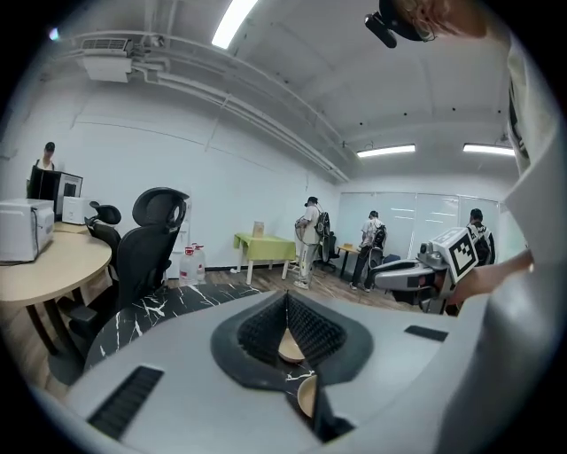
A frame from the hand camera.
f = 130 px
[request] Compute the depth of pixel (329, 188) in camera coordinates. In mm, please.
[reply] Approximately 3975 mm
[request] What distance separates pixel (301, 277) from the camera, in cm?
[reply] Approximately 229.4 cm
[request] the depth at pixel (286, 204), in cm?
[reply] Approximately 300.4 cm
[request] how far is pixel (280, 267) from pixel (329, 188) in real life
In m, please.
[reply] Approximately 2.772 m
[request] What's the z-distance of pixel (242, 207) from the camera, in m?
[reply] Approximately 2.368 m
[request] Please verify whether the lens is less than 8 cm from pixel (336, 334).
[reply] Yes
